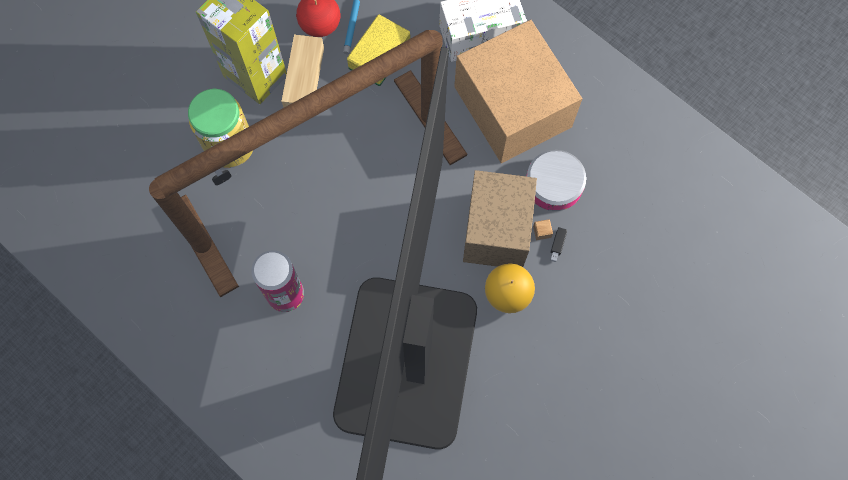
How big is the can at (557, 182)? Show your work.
Actual size ≈ 8.8 cm
Opposite edges: (548, 151), (566, 208)
Size in the image = √((566 - 548)² + (208 - 151)²) = 60 px
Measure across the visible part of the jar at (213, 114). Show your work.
Actual size ≈ 7.0 cm
Opposite edges: (191, 127), (237, 102)
Size in the image = √((237 - 191)² + (127 - 102)²) = 52 px
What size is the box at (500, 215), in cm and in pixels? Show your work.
Actual size ≈ 12.8 cm
Opposite edges: (494, 265), (506, 174)
Size in the image = √((506 - 494)² + (265 - 174)²) = 92 px
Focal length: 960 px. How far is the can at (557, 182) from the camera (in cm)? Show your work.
Distance = focal length · actual size / size in the image = 960 · 8.8 / 60 = 140.8 cm
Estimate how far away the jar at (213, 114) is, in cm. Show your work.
Distance = focal length · actual size / size in the image = 960 · 7.0 / 52 = 129.2 cm
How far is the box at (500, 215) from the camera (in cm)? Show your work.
Distance = focal length · actual size / size in the image = 960 · 12.8 / 92 = 133.6 cm
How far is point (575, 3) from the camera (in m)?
2.45
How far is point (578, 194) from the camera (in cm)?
136.5
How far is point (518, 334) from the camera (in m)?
1.34
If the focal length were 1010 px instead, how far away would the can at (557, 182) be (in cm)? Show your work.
Distance = focal length · actual size / size in the image = 1010 · 8.8 / 60 = 148.1 cm
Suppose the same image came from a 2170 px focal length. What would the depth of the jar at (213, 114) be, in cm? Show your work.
Distance = focal length · actual size / size in the image = 2170 · 7.0 / 52 = 292.1 cm
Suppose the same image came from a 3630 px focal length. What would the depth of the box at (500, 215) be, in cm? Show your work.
Distance = focal length · actual size / size in the image = 3630 · 12.8 / 92 = 505.0 cm
